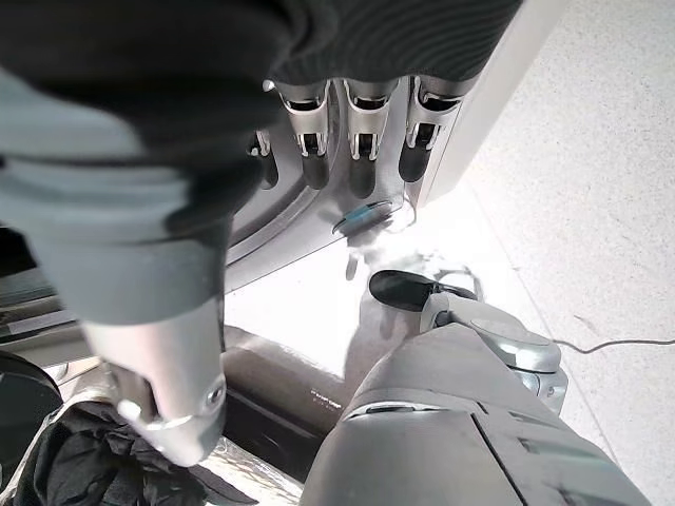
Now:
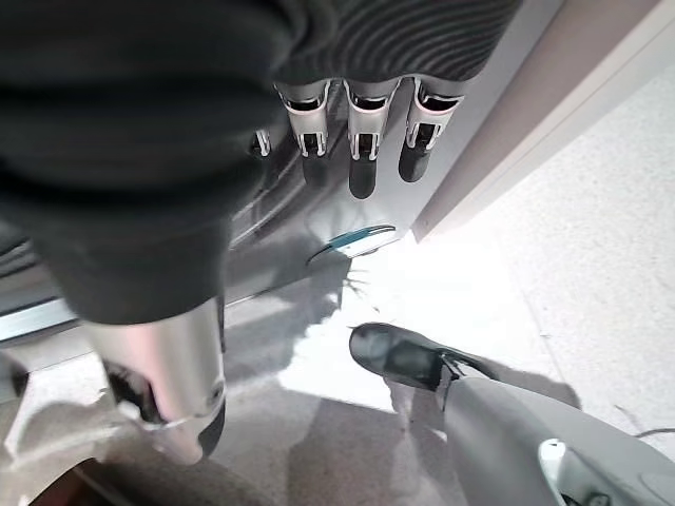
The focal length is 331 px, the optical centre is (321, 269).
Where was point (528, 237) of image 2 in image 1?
[502, 193]
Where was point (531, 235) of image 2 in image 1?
[504, 191]
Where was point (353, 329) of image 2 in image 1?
[372, 275]
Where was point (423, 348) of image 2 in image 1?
[421, 284]
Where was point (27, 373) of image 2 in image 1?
hidden
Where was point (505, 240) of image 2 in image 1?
[484, 198]
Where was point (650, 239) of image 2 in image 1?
[605, 184]
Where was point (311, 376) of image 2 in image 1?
[342, 312]
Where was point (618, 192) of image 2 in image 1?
[578, 148]
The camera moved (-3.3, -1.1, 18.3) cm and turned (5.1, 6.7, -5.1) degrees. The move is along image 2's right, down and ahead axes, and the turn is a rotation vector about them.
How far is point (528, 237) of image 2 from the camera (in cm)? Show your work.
Match in image 1: (502, 193)
Lens distortion: small
With the camera's turn undone = (502, 193) rotated by (-5.1, -6.7, 5.1) degrees = (457, 240)
Parallax in x = 457 - 528 = -71 px
Pixels from centre = 457 - 321 = 136 px
Depth = (focal length * move right - pixels from centre * move ahead) / parallax = (331 * (-3.3) - 136 * 18.3) / (-71) = (-1092.3 - 2488.8) / (-71) = -3581.1 / (-71) = 50.4 cm
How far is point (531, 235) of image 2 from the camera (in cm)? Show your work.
Match in image 1: (504, 191)
Lens distortion: small
With the camera's turn undone = (504, 191) rotated by (-5.1, -6.7, 5.1) degrees = (459, 239)
Parallax in x = 459 - 531 = -72 px
Pixels from centre = 459 - 321 = 138 px
Depth = (focal length * move right - pixels from centre * move ahead) / parallax = (331 * (-3.3) - 138 * 18.3) / (-72) = (-1092.3 - 2525.4) / (-72) = -3617.7 / (-72) = 50.2 cm
